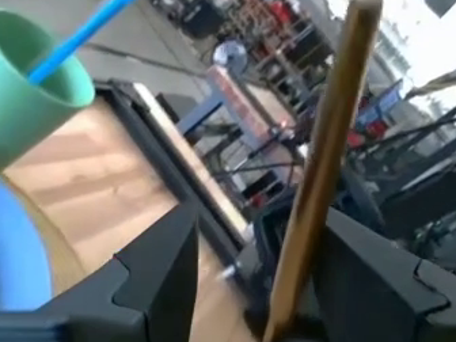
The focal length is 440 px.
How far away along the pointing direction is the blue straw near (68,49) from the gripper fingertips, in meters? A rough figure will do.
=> 0.15 meters.
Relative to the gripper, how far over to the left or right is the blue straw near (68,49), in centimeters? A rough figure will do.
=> 9 centimeters to the left.
